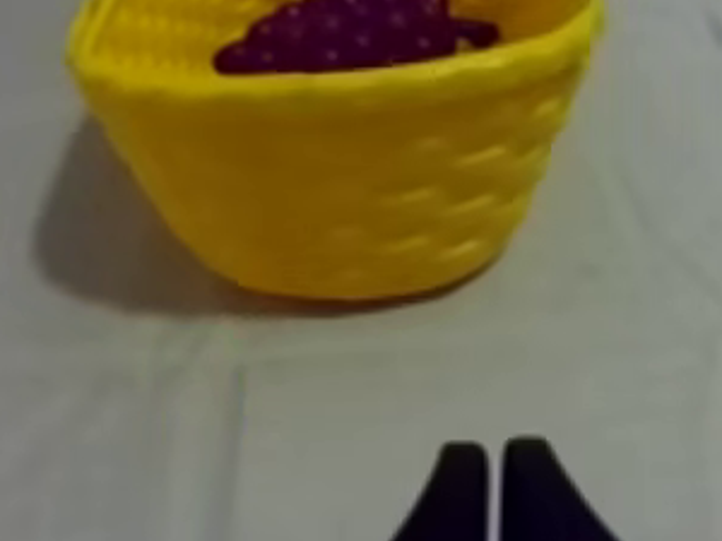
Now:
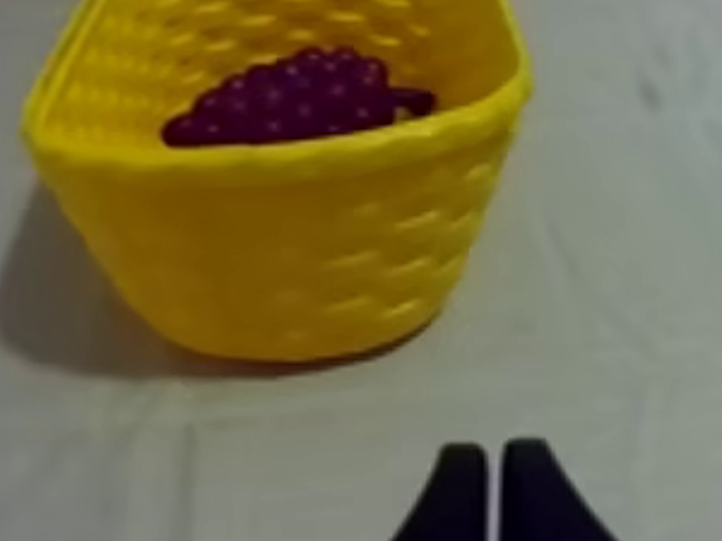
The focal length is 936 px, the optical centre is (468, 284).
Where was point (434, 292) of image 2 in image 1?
[497, 231]
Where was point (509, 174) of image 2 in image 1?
[577, 110]
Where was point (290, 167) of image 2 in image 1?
[350, 99]
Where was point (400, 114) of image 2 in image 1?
[461, 45]
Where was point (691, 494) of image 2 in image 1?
out of view
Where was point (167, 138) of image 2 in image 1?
[219, 65]
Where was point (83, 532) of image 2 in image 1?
[123, 477]
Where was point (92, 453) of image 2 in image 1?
[135, 393]
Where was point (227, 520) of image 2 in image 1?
[274, 467]
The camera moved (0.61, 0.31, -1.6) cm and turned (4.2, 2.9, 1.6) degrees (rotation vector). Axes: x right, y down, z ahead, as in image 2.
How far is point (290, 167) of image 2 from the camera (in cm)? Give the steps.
Same point in image 1: (350, 99)
Lens distortion: small
With the camera's turn undone = (350, 99) rotated by (-4.2, -2.9, -1.6) degrees = (299, 172)
Disparity in x = 299 − 290 = 9 px, too small to triangulate
Depth ≈ 29.3 cm
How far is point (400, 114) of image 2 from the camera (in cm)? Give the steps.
Same point in image 1: (461, 45)
Lens distortion: small
With the camera's turn undone = (461, 45) rotated by (-4.2, -2.9, -1.6) degrees = (408, 117)
Disparity in x = 408 − 400 = 8 px, too small to triangulate
Depth ≈ 46.1 cm
